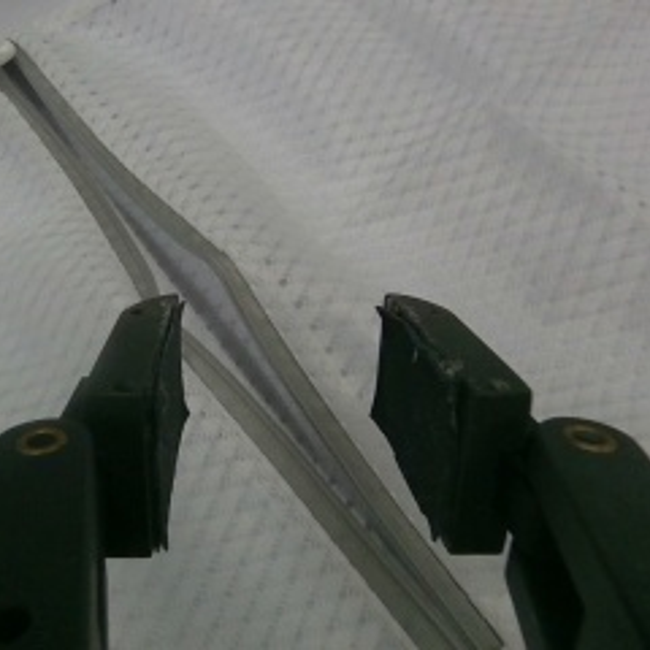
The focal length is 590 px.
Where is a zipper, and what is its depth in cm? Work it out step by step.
Location: (293, 429)
Endpoints: (201, 378), (272, 328)
Size in the image = √((272 - 201)² + (378 - 328)²) = 87 px
Physical size ≈ 2.4 cm
Depth = focal length × physical size / size in the image = 590 × 2.4 / 87 = 16.3 cm
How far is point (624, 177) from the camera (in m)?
0.16
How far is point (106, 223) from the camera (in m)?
0.18
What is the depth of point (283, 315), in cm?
16.1
